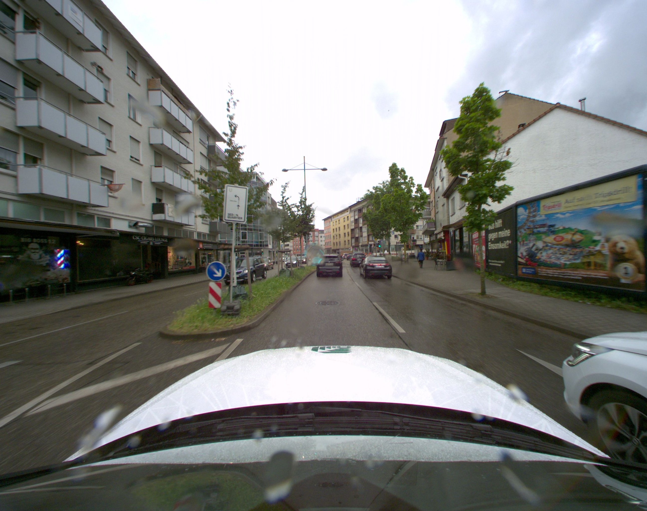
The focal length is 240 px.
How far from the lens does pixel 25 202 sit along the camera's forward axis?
10511 mm

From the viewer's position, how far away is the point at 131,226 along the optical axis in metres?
16.1

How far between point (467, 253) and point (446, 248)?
10296 millimetres

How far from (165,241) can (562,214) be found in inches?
785

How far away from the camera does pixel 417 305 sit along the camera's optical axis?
7.17 meters

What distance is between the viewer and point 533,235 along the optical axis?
807 centimetres

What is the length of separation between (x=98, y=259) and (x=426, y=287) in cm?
1789

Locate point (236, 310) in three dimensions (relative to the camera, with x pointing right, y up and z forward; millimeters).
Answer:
(-2064, -1242, 5424)

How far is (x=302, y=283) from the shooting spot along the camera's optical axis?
42.2ft

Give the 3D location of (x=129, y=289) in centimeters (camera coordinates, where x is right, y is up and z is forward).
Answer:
(-1133, -199, 1383)

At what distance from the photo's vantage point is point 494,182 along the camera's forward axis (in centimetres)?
759

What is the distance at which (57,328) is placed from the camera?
5949mm

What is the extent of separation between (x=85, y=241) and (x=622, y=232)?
21254mm

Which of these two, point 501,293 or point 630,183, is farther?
point 501,293

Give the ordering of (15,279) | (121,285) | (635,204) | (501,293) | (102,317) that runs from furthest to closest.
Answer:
(121,285), (15,279), (501,293), (102,317), (635,204)

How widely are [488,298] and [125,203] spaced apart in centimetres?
2039

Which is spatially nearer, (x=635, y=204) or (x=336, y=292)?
(x=635, y=204)

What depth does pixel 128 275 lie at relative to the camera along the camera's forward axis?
1584cm

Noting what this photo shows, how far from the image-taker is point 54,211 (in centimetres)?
1174

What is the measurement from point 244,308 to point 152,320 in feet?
8.02

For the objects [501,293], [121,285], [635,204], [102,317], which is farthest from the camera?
[121,285]

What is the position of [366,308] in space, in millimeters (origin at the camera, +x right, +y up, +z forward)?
(1067, -1512, 6792)

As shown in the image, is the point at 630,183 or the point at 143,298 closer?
the point at 630,183
